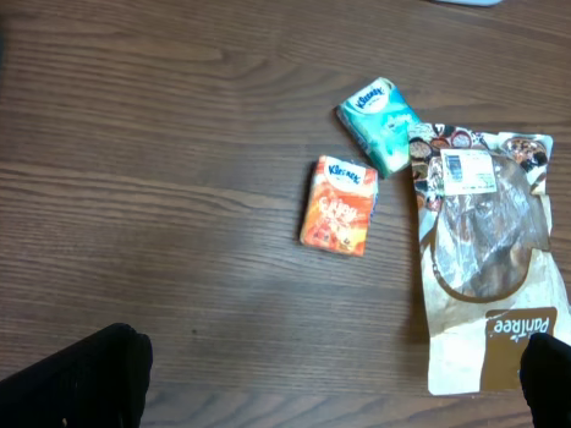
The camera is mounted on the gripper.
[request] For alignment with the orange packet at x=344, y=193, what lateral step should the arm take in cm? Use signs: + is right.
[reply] 0.9
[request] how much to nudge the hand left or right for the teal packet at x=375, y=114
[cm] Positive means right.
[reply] 3.6
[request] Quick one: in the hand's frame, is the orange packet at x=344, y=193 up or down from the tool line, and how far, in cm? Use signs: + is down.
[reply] 5.7
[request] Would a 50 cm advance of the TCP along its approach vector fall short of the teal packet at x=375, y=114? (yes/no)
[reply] no
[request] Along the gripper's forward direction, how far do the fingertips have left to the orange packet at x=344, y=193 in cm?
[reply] 22.1
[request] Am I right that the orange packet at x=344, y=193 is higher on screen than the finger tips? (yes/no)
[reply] yes
